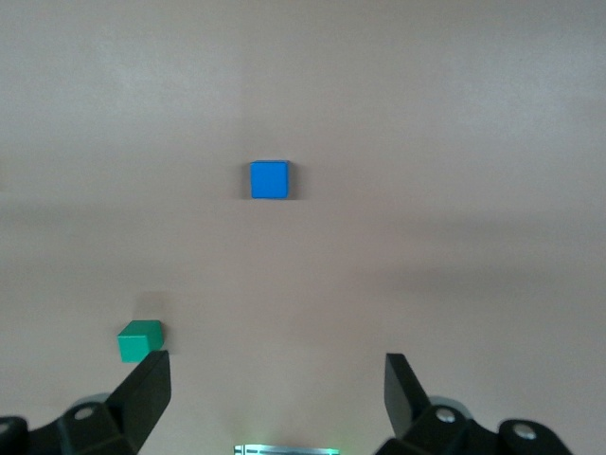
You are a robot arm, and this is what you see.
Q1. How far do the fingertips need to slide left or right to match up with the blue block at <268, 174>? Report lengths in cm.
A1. left: 3.7

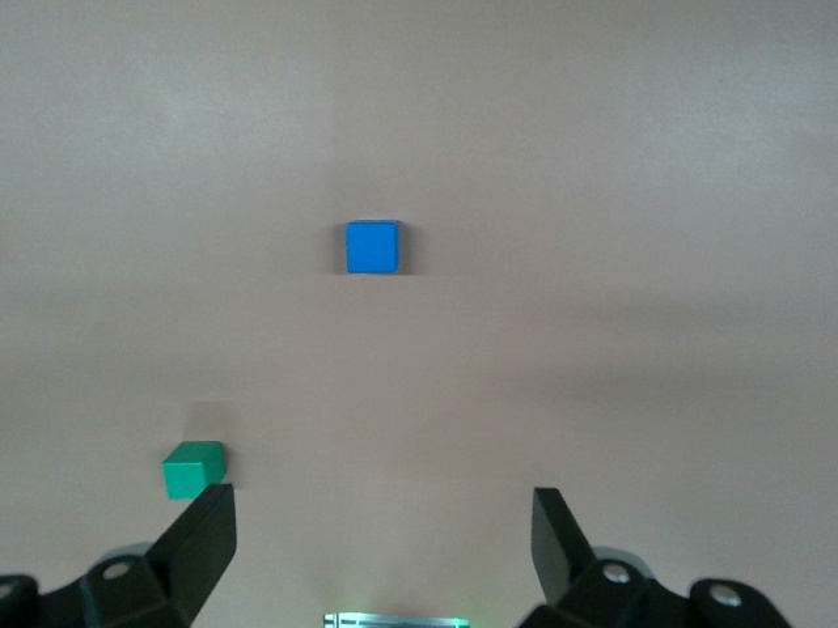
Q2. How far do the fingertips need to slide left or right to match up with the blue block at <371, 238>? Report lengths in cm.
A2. left: 3.6

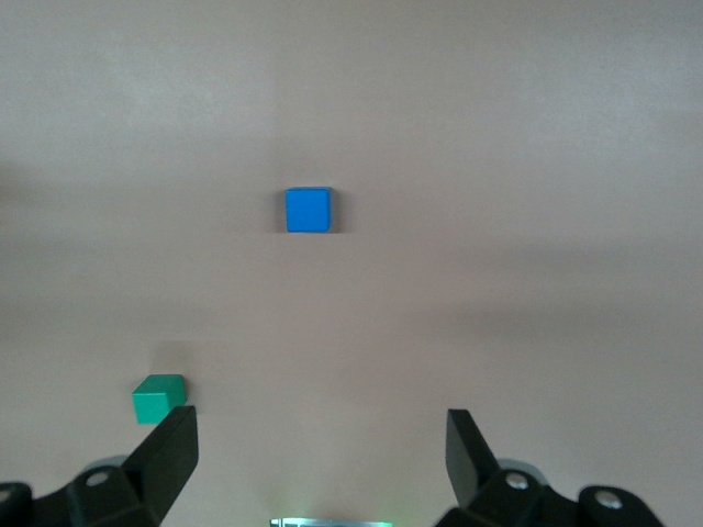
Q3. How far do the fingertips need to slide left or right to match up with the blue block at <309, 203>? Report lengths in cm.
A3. left: 3.9

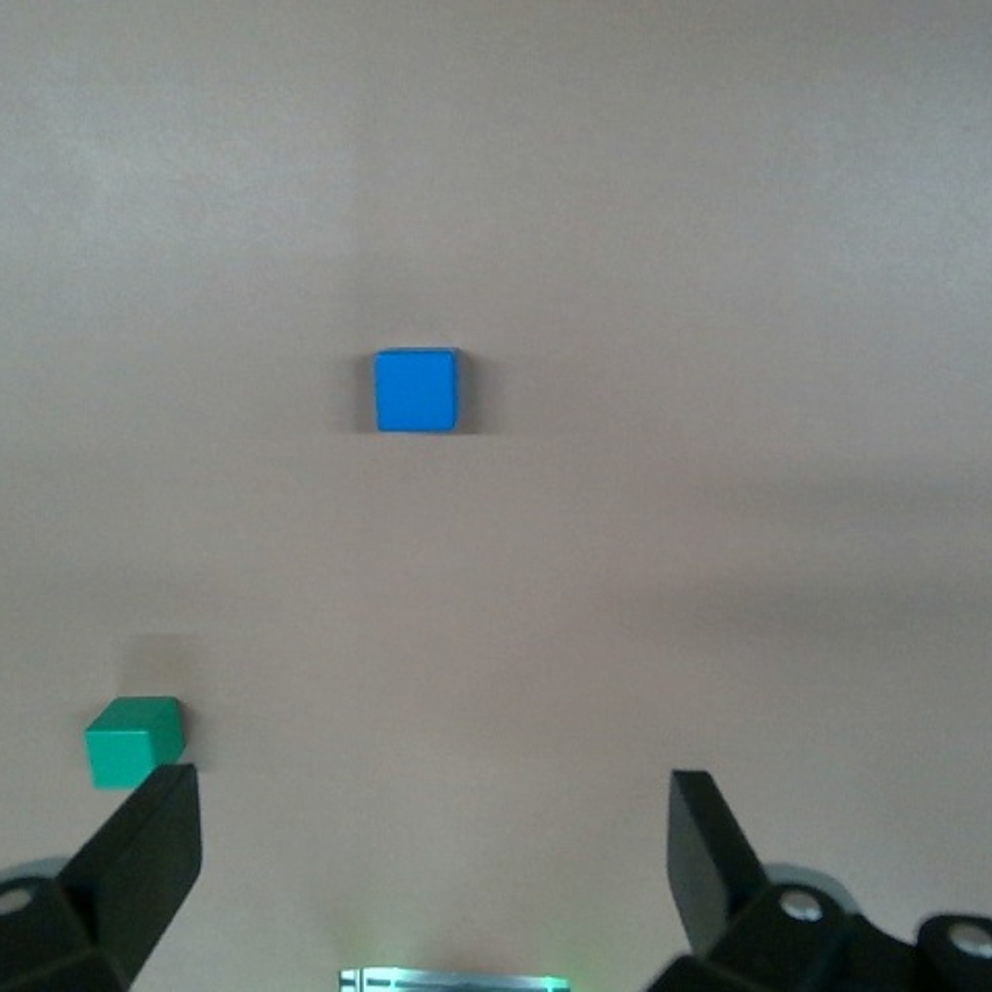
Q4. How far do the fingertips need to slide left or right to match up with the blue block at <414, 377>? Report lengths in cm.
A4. left: 3.6

